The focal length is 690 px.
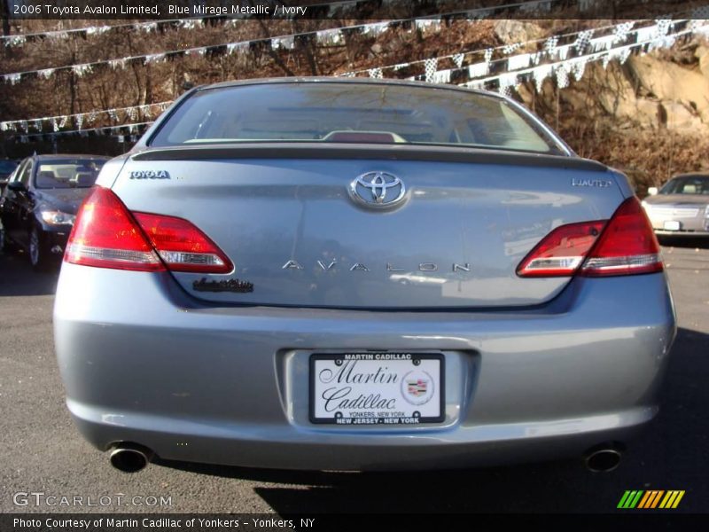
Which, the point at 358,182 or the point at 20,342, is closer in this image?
the point at 358,182

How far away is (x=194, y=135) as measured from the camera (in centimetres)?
261

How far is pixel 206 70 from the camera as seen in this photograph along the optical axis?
26.4 meters

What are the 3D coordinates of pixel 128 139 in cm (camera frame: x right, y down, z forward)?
(-805, -449, 2453)

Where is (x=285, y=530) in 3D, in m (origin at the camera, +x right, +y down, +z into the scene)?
(-0.22, 0.86, 2.25)

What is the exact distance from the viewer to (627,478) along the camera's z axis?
8.68ft

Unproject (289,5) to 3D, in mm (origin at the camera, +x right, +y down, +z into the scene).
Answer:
(-1981, -7909, 20984)

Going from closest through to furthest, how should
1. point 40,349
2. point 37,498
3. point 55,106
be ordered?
point 37,498
point 40,349
point 55,106

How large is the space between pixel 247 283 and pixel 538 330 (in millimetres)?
804

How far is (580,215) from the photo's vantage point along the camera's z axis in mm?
1994

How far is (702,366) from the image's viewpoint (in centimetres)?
407

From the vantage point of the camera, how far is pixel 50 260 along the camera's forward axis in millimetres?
7672

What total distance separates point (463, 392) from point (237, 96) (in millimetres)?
1687

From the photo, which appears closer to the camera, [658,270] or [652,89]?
[658,270]

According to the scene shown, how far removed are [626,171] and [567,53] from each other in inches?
167

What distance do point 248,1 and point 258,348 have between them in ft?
69.9

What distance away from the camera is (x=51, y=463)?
2.72m

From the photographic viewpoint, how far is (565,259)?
1.97 metres

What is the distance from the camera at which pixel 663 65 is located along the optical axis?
84.7ft

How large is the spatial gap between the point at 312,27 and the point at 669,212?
667 inches

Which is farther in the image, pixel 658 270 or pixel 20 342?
pixel 20 342

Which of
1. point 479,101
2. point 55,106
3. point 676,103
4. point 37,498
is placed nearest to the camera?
point 37,498

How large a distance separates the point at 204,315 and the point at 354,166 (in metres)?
0.59
